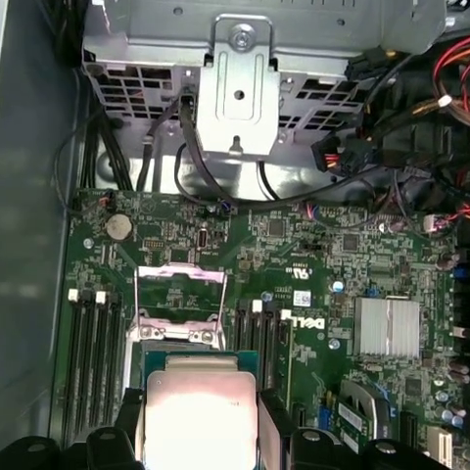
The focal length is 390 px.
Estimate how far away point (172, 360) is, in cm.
14.9
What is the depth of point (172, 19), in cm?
23.5
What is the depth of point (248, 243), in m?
0.30
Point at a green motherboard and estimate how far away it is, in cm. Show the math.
Pixel: (342, 305)
Endpoints: (60, 315), (451, 335)
Size in pixels = sqrt((451 - 60)^2 + (335 - 315)^2) = 392 px
Real size ≈ 29.9 cm
Depth = focal length * real size / size in pixels = 390 * 29.9 / 392 = 29.7 cm
